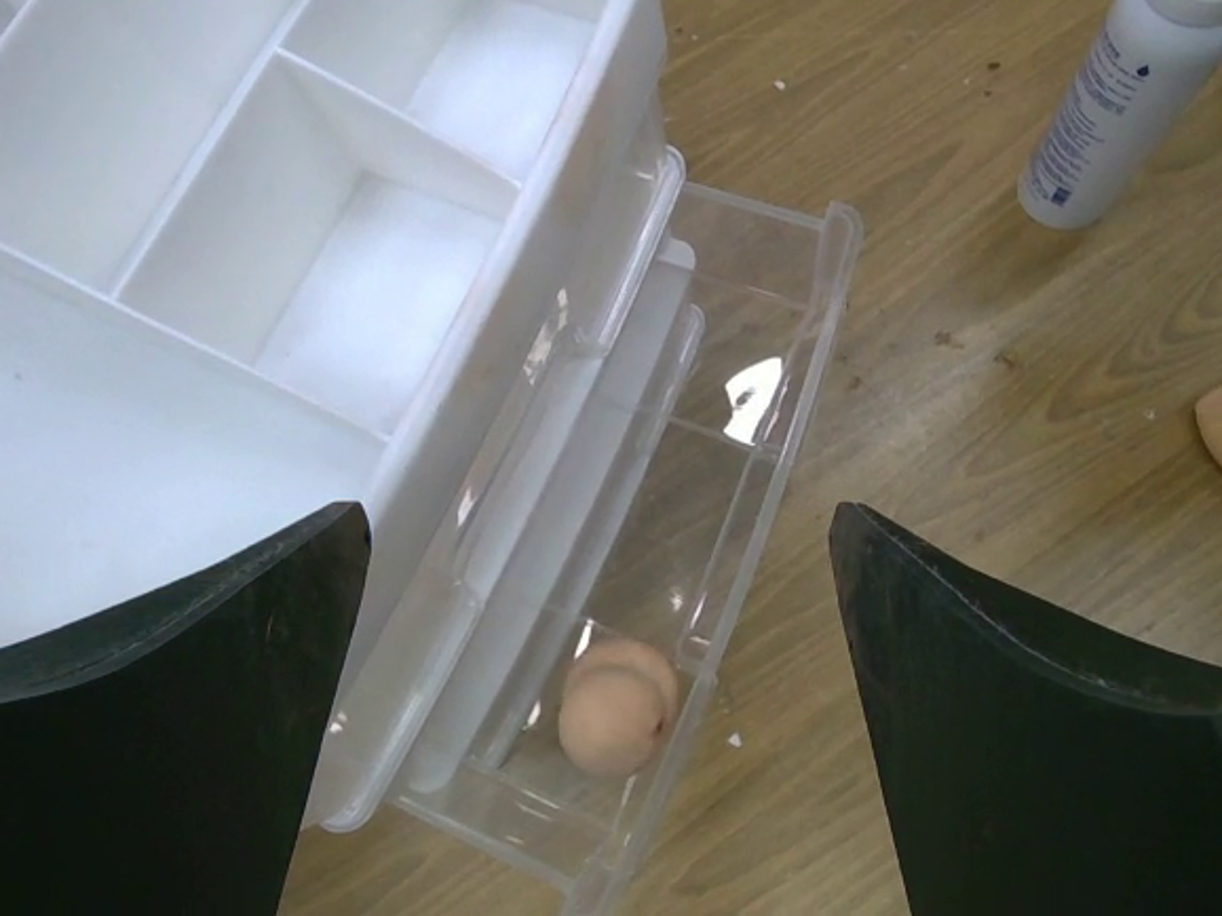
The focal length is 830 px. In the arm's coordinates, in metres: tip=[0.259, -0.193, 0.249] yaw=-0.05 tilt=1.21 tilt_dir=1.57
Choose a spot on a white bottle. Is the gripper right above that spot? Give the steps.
White bottle: pixel (1178, 20)
Going straight down, the gripper lands at: (683, 630)
Gap right in the image ≈ 0.180 m
Gap up in the image ≈ 0.186 m
Image right, in the arm's axes = (cos(yaw), sin(yaw)) = (cos(-0.05), sin(-0.05)) = (0.999, -0.050)
Image up, in the arm's axes = (-sin(yaw), cos(yaw)) = (0.050, 0.999)
Move = gap right × image right + gap up × image up = 0.180 × (0.999, -0.050) + 0.186 × (0.050, 0.999) = (0.189, 0.177) m
Target = tip + move = (0.259, -0.193) + (0.189, 0.177) = (0.448, -0.016) m
Distance to move = √(0.189² + 0.177²) = 0.259 m
Lined up (within 0.02 m)? 0.259 ≥ 0.02, so no
